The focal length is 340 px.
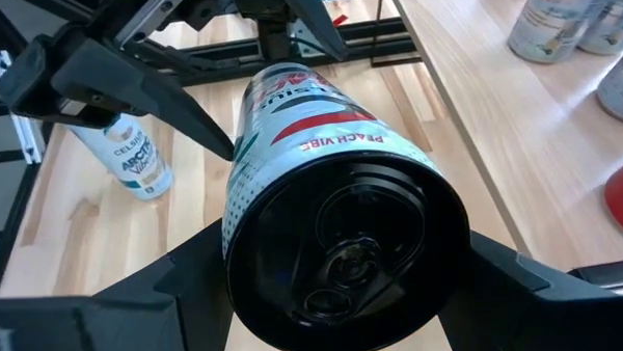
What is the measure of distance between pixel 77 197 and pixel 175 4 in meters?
0.380

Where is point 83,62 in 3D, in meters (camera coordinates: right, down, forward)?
(-0.095, -0.047, 0.137)

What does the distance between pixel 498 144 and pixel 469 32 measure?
14.9 cm

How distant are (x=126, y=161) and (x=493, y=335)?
1.236 ft

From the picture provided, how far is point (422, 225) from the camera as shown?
0.078 meters

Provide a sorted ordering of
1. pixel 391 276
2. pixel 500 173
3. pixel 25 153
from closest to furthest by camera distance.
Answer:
pixel 391 276 < pixel 500 173 < pixel 25 153

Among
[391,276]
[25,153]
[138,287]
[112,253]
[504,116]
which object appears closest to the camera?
[138,287]

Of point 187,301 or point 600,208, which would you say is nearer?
point 187,301

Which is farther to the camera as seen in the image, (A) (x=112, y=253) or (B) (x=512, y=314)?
(A) (x=112, y=253)

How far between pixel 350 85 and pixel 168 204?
315 millimetres

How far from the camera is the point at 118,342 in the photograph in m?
0.044

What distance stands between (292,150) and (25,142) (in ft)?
1.814

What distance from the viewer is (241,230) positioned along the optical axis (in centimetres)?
7.1

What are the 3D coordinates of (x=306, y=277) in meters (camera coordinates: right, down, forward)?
(-0.001, 0.024, 0.078)

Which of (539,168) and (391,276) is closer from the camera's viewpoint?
(391,276)

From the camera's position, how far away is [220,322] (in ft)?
0.267

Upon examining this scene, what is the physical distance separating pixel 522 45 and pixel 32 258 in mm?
579

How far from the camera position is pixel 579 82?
30.7 centimetres

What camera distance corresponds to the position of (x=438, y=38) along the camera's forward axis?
351 mm

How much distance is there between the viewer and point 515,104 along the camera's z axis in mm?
297

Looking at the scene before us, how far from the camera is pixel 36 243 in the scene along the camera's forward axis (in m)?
0.402

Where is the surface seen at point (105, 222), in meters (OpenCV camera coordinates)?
(-0.256, 0.059, 0.413)

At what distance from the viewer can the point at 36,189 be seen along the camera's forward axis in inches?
17.41
